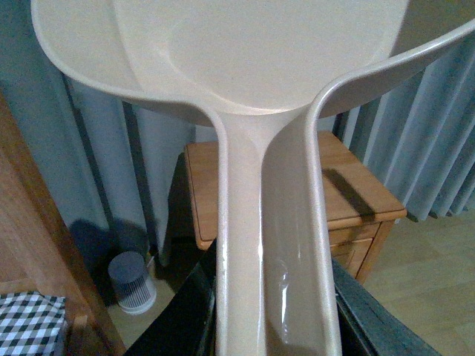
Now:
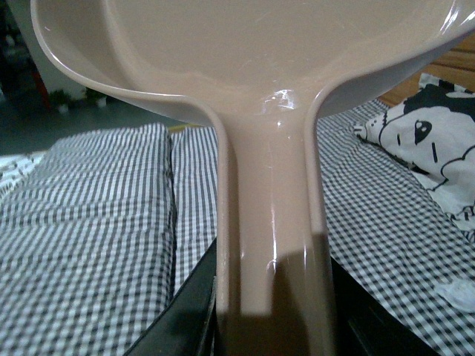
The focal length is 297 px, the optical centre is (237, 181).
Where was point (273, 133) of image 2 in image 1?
moved
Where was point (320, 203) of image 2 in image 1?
moved
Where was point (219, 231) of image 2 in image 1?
moved
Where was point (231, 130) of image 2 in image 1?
moved
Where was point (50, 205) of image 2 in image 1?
out of view
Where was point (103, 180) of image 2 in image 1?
out of view
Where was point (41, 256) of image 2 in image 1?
out of view
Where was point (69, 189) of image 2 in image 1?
out of view
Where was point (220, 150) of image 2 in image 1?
moved
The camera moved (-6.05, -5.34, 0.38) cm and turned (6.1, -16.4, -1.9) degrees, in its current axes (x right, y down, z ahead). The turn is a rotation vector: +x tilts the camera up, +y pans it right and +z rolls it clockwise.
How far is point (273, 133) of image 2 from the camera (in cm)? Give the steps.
In image 1: it moved, so can't triangulate
Depth ≈ 10.2 cm
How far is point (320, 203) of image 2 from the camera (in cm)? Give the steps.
In image 1: it moved, so can't triangulate
Depth ≈ 8.0 cm
